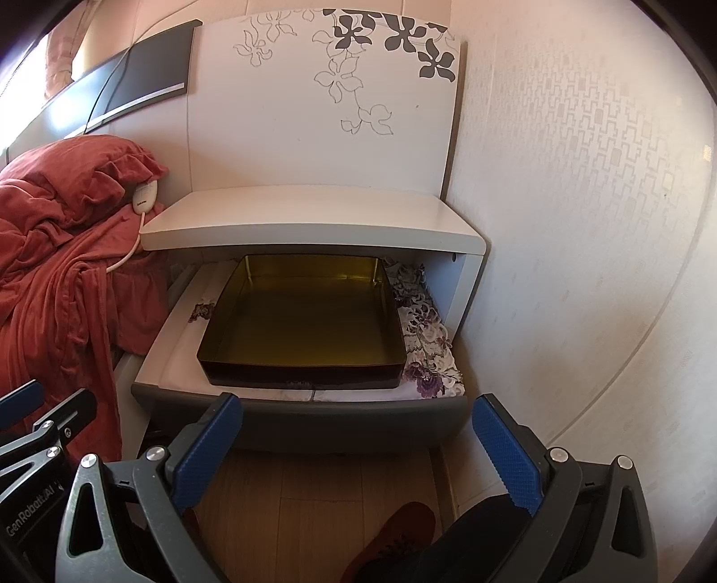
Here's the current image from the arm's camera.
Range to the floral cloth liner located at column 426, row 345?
That's 467 millimetres.
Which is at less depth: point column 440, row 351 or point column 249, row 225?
Closer: point column 249, row 225
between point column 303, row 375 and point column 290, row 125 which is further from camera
Point column 290, row 125 lies farther out.
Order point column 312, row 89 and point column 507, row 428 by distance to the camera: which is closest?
Point column 507, row 428, I think.
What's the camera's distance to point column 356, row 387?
Maybe 383 millimetres.
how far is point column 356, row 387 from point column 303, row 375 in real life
I get 80 millimetres.
